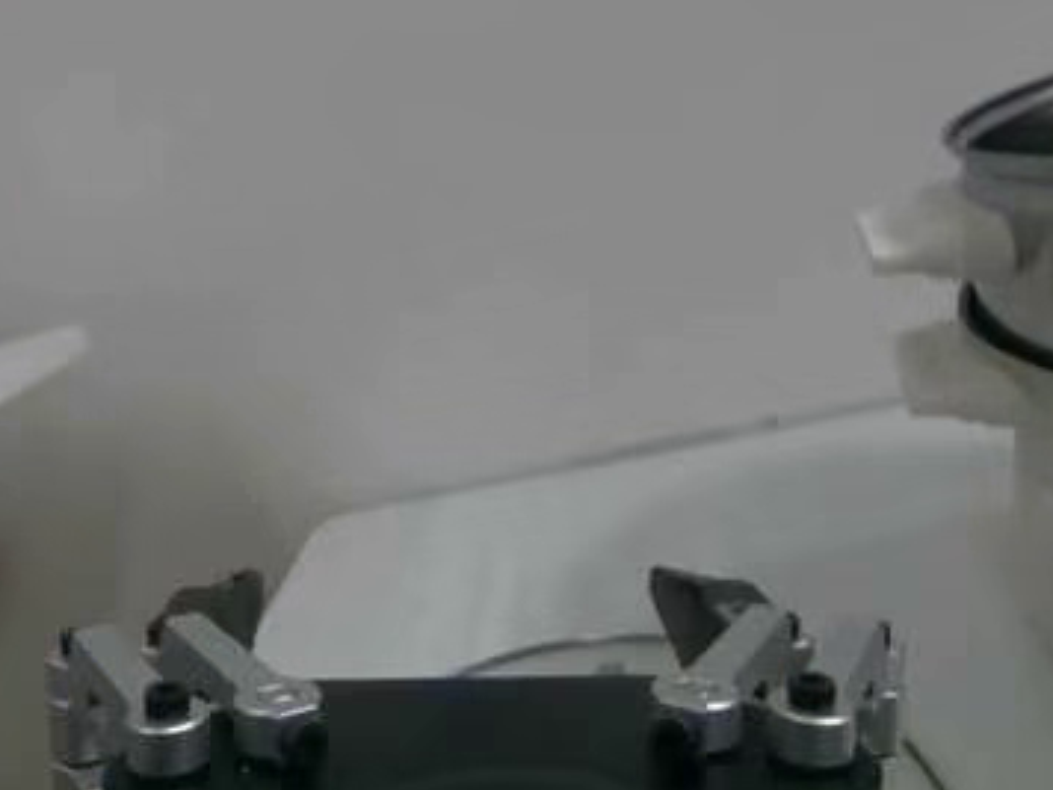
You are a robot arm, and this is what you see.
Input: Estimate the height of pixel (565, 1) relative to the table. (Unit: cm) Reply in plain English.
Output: Relative to the table, the height of pixel (565, 1) is 32.1 centimetres.
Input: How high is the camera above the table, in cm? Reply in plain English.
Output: The lens's height over the table is 28.8 centimetres.
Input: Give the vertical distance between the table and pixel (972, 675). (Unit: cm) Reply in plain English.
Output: Relative to the table, the height of pixel (972, 675) is 0.0 centimetres.
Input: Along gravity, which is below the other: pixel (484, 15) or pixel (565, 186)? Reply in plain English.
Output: Of pixel (484, 15) and pixel (565, 186), pixel (565, 186) is lower.
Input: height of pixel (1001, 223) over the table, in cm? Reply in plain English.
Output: Measured up from the table, pixel (1001, 223) is at 19.2 centimetres.
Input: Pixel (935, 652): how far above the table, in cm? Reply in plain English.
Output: Pixel (935, 652) is 0.0 centimetres above the table.
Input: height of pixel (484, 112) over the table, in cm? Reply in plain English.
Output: Measured up from the table, pixel (484, 112) is at 26.6 centimetres.
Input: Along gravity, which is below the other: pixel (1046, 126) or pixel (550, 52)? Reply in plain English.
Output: Of pixel (1046, 126) and pixel (550, 52), pixel (1046, 126) is lower.
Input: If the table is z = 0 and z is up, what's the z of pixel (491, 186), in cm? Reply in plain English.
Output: Relative to the table, the height of pixel (491, 186) is 21.6 centimetres.
